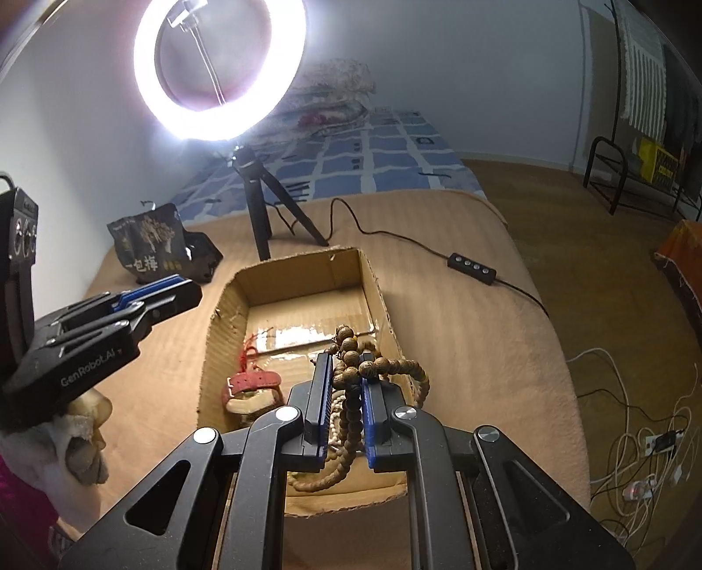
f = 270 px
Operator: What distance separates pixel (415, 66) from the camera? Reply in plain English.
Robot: From where the picture was taken, pixel (415, 66) is about 102.6 centimeters away.
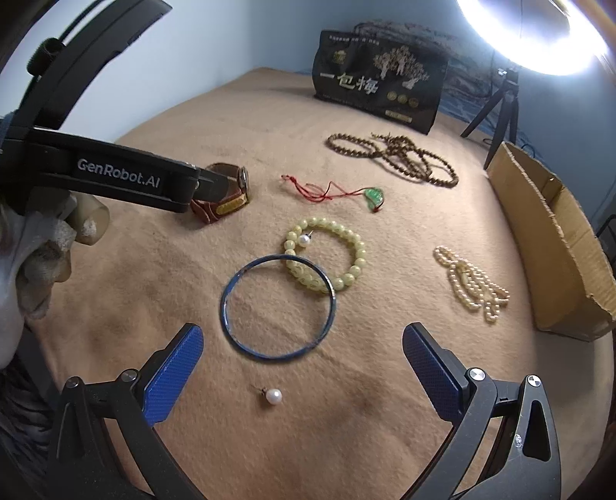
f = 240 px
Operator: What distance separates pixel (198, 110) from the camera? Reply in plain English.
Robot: From where the picture was taken, pixel (198, 110) is about 34.3 centimeters away.
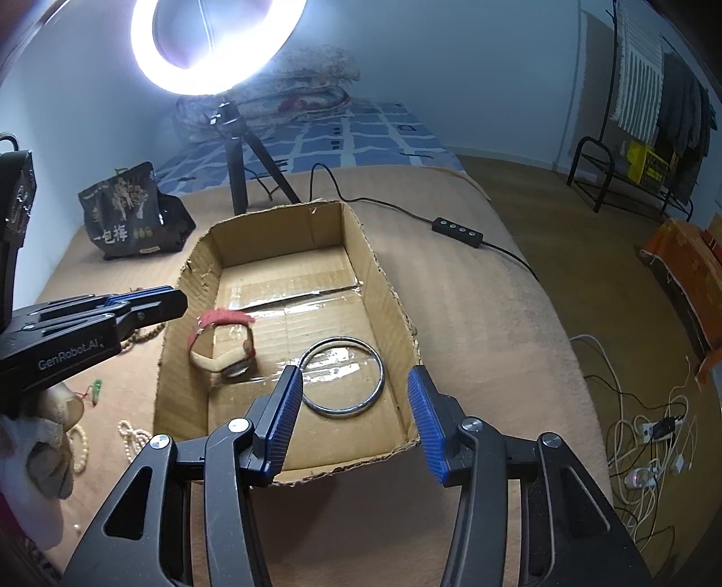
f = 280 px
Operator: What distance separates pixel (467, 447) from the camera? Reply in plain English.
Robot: From where the picture was taken, pixel (467, 447) is about 6.8 centimeters away.
